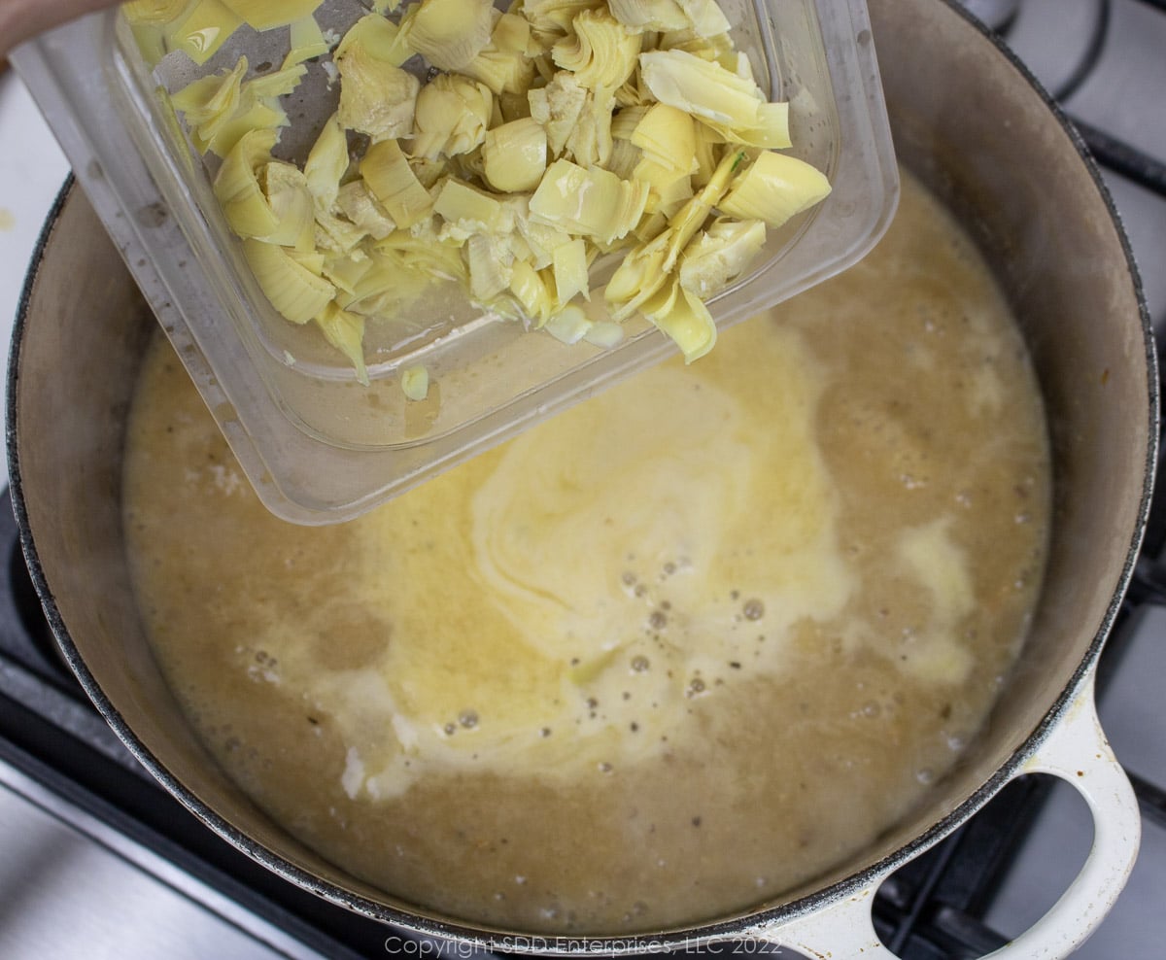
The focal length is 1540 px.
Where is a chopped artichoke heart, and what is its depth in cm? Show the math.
Pixel: (701, 87)
Opposite edges: (640, 62), (757, 112)
Size in pixels = √((757 - 640)² + (112 - 62)²) = 127 px
Actual size ≈ 2.8 cm
Distance = focal length × actual size / size in pixels = 1540 × 2.8 / 127 = 34.0 cm
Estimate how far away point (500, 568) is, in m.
0.402
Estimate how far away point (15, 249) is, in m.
0.399
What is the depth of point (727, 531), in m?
0.404
